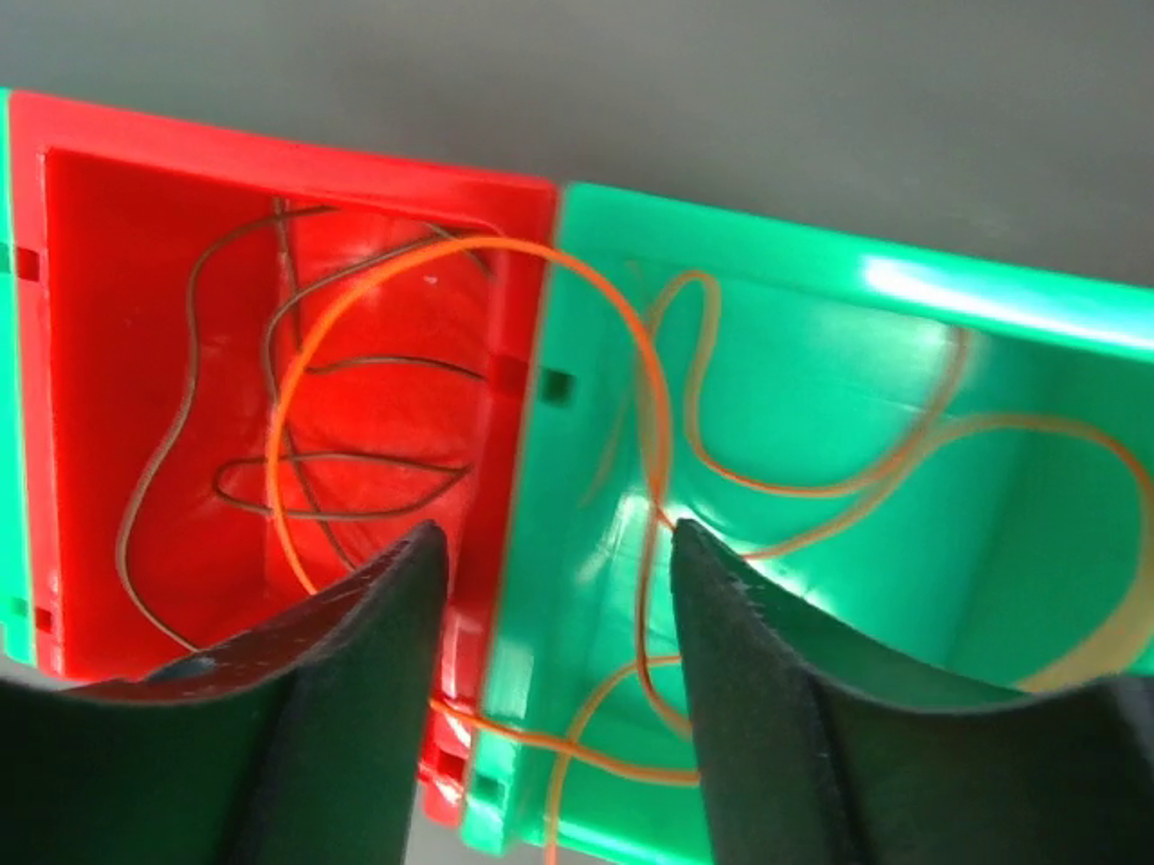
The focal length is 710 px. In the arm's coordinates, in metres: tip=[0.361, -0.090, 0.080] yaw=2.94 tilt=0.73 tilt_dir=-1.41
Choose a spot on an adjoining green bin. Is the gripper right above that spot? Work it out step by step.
Adjoining green bin: pixel (999, 554)
Where the gripper would land: (559, 534)
Offset right in the image ~ 0.101 m
Offset up in the image ~ -0.015 m
Image right, in the arm's axes = (cos(yaw), sin(yaw)) = (cos(2.94), sin(2.94)) = (-0.980, 0.200)
Image up, in the arm's axes = (-sin(yaw), cos(yaw)) = (-0.200, -0.980)
Move = offset right * image right + offset up * image up = 0.101 * (-0.980, 0.200) + (-0.015) * (-0.200, -0.980) = (-0.096, 0.035) m
Goal = tip + move = (0.361, -0.090) + (-0.096, 0.035) = (0.265, -0.055) m
Distance to move = sqrt((-0.096)**2 + 0.035**2) = 0.102 m
Lined up (within 0.02 m)? 0.102 >= 0.02, so no
